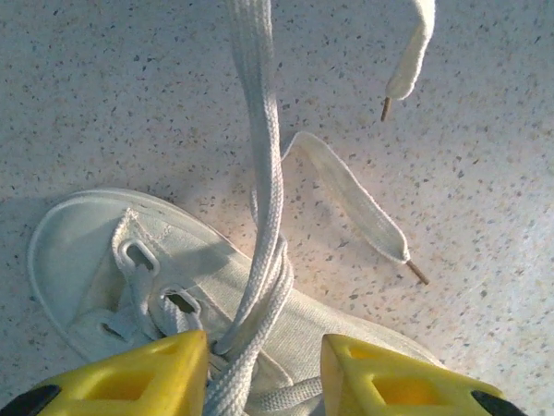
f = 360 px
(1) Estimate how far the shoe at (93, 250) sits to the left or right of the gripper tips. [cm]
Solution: 8.3 cm left, roughly.
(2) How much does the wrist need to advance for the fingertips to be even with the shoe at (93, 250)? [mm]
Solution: Roughly 79 mm ahead of the tips.
